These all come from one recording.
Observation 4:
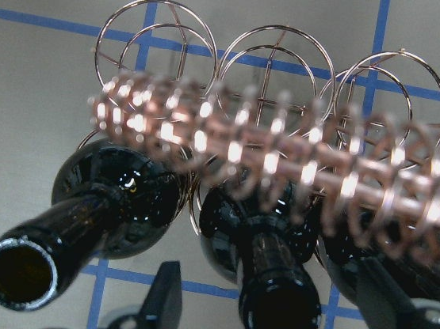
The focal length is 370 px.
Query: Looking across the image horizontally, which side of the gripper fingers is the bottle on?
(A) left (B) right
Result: A
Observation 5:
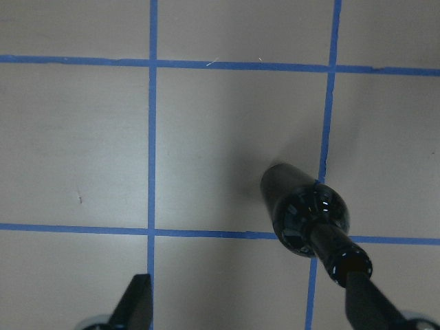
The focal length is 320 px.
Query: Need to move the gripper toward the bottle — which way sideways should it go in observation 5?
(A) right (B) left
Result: A
